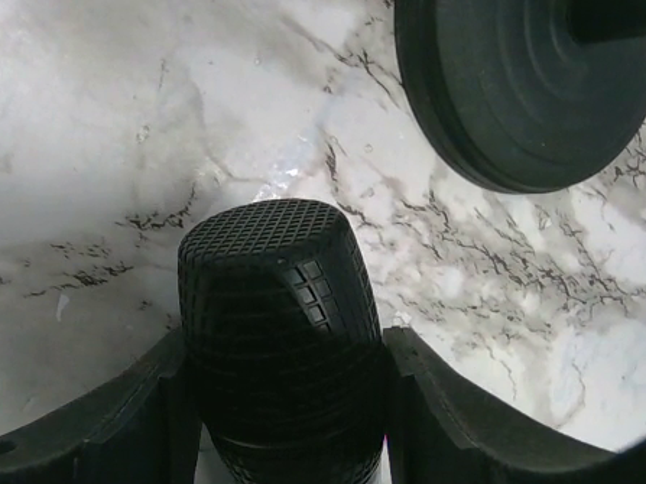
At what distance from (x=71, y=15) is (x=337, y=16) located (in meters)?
0.068

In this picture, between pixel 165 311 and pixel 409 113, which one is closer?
pixel 165 311

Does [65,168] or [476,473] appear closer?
[476,473]

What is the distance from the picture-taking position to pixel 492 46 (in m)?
0.164

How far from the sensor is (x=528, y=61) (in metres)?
0.169

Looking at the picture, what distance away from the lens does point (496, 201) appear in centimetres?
19.7

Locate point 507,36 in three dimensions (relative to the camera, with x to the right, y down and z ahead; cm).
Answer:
(5.3, -5.9, 16.5)

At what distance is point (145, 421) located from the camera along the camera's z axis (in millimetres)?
90

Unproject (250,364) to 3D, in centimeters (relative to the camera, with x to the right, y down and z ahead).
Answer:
(-1.4, 2.4, 11.2)

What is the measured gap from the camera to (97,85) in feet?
0.433

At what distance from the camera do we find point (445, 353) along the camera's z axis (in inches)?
7.77

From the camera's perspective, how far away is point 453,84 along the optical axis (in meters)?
0.162

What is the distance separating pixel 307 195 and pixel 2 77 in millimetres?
79

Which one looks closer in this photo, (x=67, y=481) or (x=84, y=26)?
(x=67, y=481)

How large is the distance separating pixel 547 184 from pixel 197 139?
0.115 metres

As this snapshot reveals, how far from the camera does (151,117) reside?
13.9 cm

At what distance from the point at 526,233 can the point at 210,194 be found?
118 millimetres

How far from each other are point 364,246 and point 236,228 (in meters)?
0.062

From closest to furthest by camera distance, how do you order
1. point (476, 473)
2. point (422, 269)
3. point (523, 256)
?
point (476, 473) < point (422, 269) < point (523, 256)

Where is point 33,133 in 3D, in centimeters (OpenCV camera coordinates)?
(-6.5, -2.4, 12.7)

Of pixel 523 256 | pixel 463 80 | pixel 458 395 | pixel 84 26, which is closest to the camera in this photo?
pixel 458 395

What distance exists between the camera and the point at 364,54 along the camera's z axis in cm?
16.3

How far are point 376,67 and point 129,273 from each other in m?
0.090
